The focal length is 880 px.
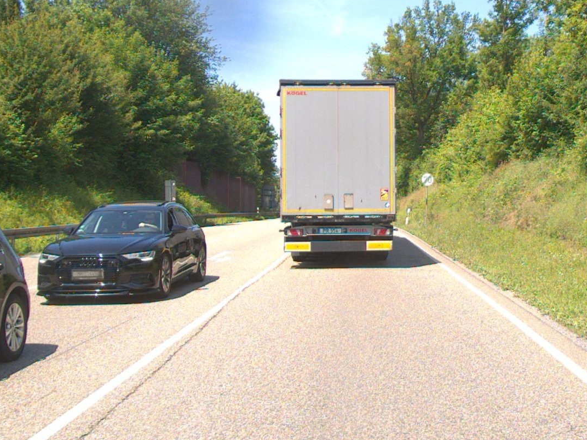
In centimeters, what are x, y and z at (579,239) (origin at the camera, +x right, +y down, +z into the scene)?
(694, 48, 2100)

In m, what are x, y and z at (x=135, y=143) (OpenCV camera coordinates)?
(-9.90, -4.66, 56.93)

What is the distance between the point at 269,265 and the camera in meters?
20.1

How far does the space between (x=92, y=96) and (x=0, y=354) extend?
4192 centimetres

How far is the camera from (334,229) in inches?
755

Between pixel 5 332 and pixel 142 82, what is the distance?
49.8 m

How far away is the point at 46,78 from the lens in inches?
1604

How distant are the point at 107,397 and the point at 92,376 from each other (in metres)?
0.85

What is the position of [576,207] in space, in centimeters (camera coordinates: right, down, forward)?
(738, -31, 2251)

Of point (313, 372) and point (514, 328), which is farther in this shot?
point (514, 328)

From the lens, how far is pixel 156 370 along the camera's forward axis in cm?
788

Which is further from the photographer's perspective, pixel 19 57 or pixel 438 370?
pixel 19 57

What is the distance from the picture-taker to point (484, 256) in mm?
21379

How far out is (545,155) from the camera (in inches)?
1256

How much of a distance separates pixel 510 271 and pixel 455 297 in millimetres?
4206

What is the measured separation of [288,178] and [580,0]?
2342 cm

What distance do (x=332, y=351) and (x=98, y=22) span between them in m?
62.9

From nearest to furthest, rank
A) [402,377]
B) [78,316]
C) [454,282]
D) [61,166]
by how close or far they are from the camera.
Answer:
[402,377] < [78,316] < [454,282] < [61,166]

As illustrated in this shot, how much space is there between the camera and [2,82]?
35.6 meters

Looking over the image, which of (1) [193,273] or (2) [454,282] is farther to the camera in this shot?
(1) [193,273]

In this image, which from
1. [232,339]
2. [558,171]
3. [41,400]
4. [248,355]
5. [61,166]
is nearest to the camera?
[41,400]

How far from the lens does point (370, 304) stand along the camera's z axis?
1243 centimetres

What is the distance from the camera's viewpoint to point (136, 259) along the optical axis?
13.5 metres
